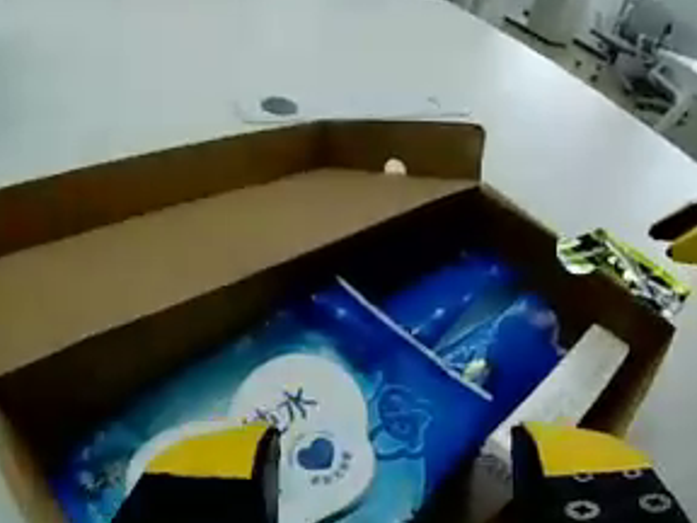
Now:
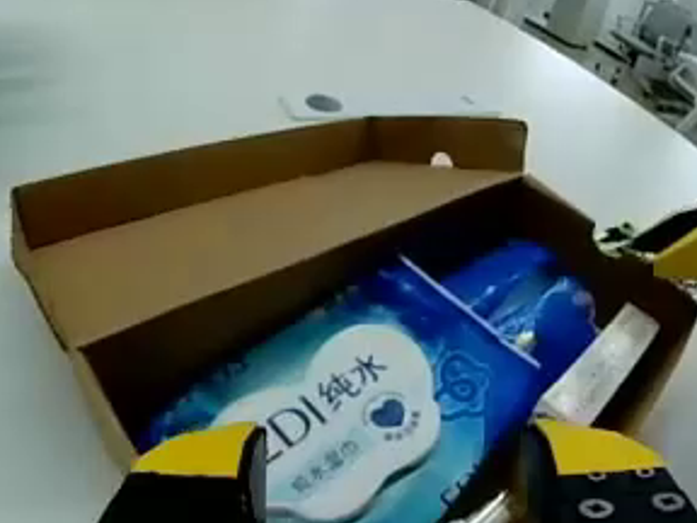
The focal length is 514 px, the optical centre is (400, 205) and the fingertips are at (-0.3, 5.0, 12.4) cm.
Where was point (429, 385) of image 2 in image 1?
[364, 422]
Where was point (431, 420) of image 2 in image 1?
[365, 461]
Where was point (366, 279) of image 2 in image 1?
[298, 304]
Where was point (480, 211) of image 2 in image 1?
[430, 226]
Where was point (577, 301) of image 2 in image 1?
[537, 322]
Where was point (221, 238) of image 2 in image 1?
[155, 254]
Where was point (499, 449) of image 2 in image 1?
[445, 488]
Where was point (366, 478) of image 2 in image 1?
out of view
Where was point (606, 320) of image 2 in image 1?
[570, 343]
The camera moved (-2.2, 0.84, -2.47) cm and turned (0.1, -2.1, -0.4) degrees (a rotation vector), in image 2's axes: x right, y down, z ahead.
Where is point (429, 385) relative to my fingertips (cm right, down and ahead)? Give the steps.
Match in image 1: (364, 422)
Lens distortion: too large to triangulate
Depth ~ 22.6 cm
Right of the camera ~ 1.3 cm
Down from the camera ~ 8.3 cm
Offset = (right, down, depth) - fingertips = (1.3, 8.3, 22.6) - (-0.3, 5.0, 12.4) = (1.6, 3.3, 10.2) cm
Between the fingers? no
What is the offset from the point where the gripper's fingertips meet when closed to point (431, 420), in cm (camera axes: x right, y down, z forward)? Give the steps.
Match in image 1: (365, 461)
Lens distortion: too large to triangulate
Depth ~ 21.2 cm
Right of the camera ~ 1.4 cm
Down from the camera ~ 9.5 cm
Offset = (right, down, depth) - fingertips = (1.4, 9.5, 21.2) - (-0.3, 5.0, 12.4) = (1.7, 4.5, 8.8) cm
Between the fingers? no
